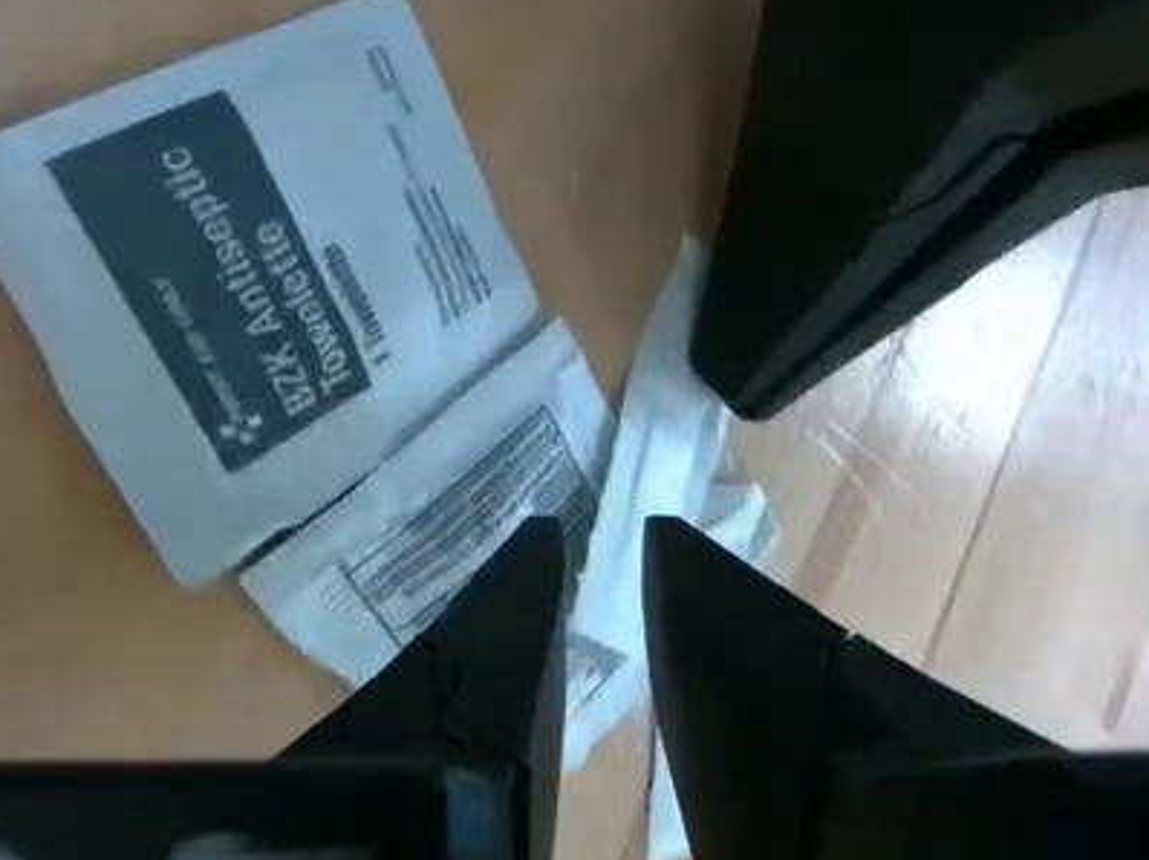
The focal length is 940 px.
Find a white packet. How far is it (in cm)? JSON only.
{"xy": [235, 229], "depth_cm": 10.2}
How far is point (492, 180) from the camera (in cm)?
12.1
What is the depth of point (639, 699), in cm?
14.1
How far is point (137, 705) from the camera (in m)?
0.10
